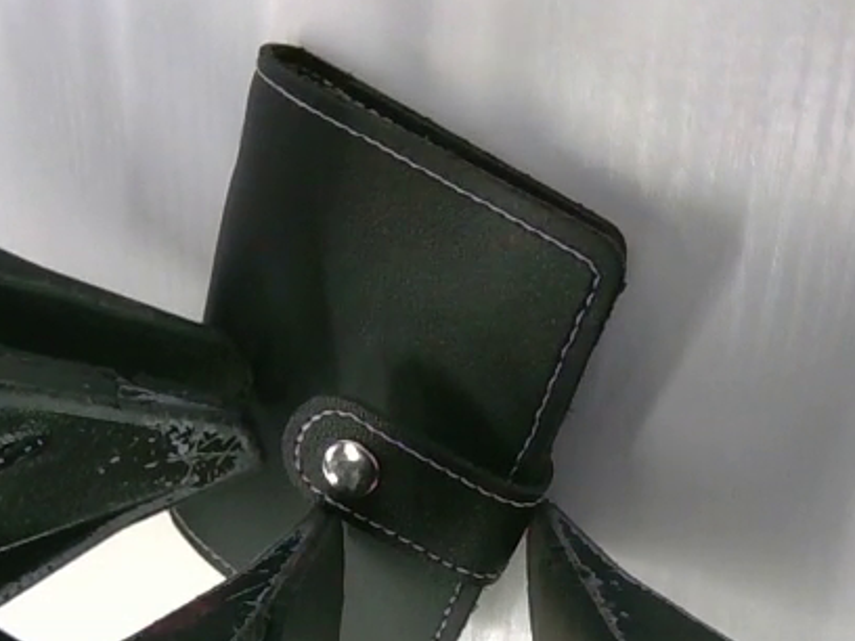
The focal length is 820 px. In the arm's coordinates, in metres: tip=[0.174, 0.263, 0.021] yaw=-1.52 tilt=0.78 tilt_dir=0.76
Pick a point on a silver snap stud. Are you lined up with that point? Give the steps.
Silver snap stud: at (346, 463)
Going straight down, the gripper lands at: (436, 520)
Offset right in the image ≈ -0.005 m
Offset up in the image ≈ 0.016 m
Image right, in the arm's axes = (cos(yaw), sin(yaw)) = (cos(-1.52), sin(-1.52)) = (0.051, -0.999)
Image up, in the arm's axes = (-sin(yaw), cos(yaw)) = (0.999, 0.051)
Move = offset right × image right + offset up × image up = -0.005 × (0.051, -0.999) + 0.016 × (0.999, 0.051) = (0.016, 0.006) m
Target = tip + move = (0.174, 0.263) + (0.016, 0.006) = (0.190, 0.269) m
Distance to move = √(0.016² + 0.006²) = 0.017 m
Lined up (within 0.02 m)? 0.017 < 0.02, so yes
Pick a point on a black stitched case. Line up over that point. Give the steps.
Black stitched case: at (403, 277)
Going straight down, the gripper lands at: (436, 520)
Offset right in the image ≈ -0.004 m
Offset up in the image ≈ 0.044 m
Image right, in the arm's axes = (cos(yaw), sin(yaw)) = (cos(-1.52), sin(-1.52)) = (0.051, -0.999)
Image up, in the arm's axes = (-sin(yaw), cos(yaw)) = (0.999, 0.051)
Move = offset right × image right + offset up × image up = -0.004 × (0.051, -0.999) + 0.044 × (0.999, 0.051) = (0.044, 0.006) m
Target = tip + move = (0.174, 0.263) + (0.044, 0.006) = (0.218, 0.269) m
Distance to move = √(0.044² + 0.006²) = 0.044 m
Lined up before the move (within 0.02 m)? 0.044 ≥ 0.02, so no
